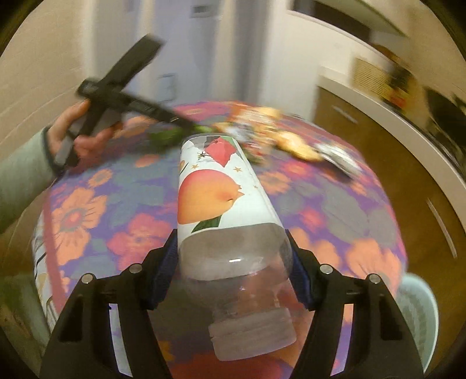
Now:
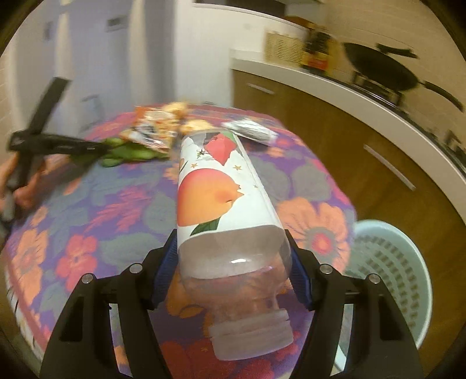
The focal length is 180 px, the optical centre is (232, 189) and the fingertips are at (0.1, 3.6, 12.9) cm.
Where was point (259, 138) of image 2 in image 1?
[347, 169]
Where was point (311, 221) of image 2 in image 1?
[377, 265]
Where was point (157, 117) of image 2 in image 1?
[254, 119]
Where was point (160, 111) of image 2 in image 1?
[257, 113]
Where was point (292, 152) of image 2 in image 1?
[371, 192]
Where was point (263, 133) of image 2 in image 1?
[351, 166]
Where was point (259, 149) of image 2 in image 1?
[344, 181]
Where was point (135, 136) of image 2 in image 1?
[232, 131]
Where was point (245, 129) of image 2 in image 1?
[337, 157]
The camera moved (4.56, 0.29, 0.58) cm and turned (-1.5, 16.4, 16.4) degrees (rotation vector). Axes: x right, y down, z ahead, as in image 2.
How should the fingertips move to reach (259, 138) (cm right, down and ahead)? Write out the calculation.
Same point in image 1: (347, 169)
Lens distortion: too large to triangulate
Estimated depth ≈ 25.5 cm
Right of the camera ≈ 4.0 cm
Down from the camera ≈ -7.5 cm
From the fingertips = (right, down, depth) − fingertips = (4.0, -7.5, 25.5) − (0.1, 3.6, 12.9) = (3.9, -11.1, 12.6) cm
Between the fingers? no
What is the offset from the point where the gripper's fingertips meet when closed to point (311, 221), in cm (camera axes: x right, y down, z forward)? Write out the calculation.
Same point in image 1: (377, 265)
Lens distortion: too large to triangulate
Estimated depth ≈ 16.7 cm
Right of the camera ≈ 8.0 cm
Down from the camera ≈ 3.3 cm
From the fingertips = (right, down, depth) − fingertips = (8.0, 3.3, 16.7) − (0.1, 3.6, 12.9) = (7.9, -0.3, 3.8) cm
Between the fingers? no
